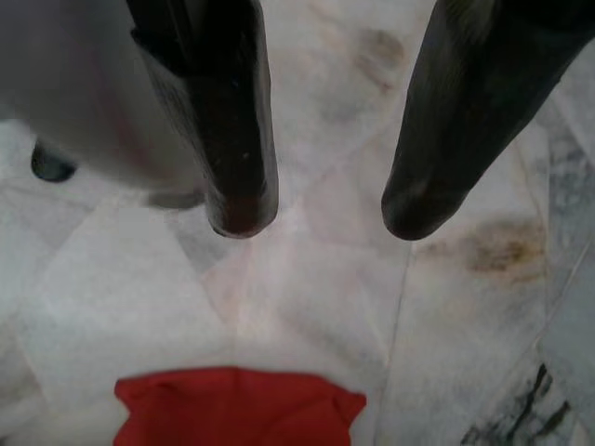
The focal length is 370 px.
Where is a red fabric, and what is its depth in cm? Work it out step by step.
Location: (232, 406)
Endpoints: (127, 406), (363, 406)
Apparent span = 363 - 127 = 236 px
Real span ~ 35.8 cm
Distance from the camera = focal length * real span / apparent span = 370 * 35.8 / 236 = 56.1 cm
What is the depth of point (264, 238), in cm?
60.4
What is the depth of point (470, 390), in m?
0.631
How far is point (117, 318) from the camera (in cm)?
57.6
